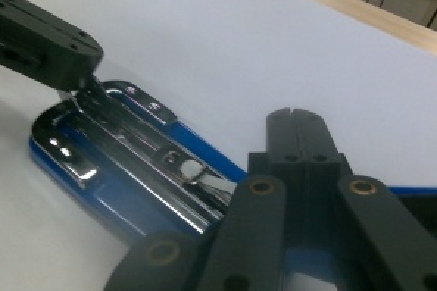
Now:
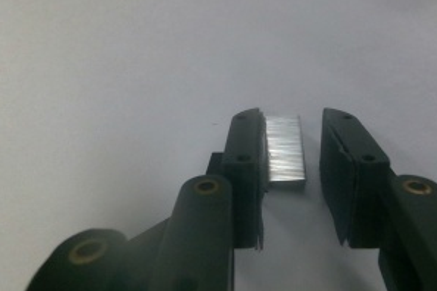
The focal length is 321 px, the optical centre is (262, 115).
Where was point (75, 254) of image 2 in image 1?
on the gripper
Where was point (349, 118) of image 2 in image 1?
on the gripper
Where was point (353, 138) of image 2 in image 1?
on the gripper
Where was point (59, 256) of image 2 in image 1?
on the gripper
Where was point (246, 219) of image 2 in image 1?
on the gripper
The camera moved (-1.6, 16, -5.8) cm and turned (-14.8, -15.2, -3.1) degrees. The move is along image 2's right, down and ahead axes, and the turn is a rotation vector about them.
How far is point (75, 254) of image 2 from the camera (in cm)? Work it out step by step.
Same point in image 1: it moves with the camera, so can't triangulate
Depth ≈ 5.5 cm
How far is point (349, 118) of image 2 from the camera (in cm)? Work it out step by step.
Same point in image 1: it moves with the camera, so can't triangulate
Depth ≈ 8.8 cm
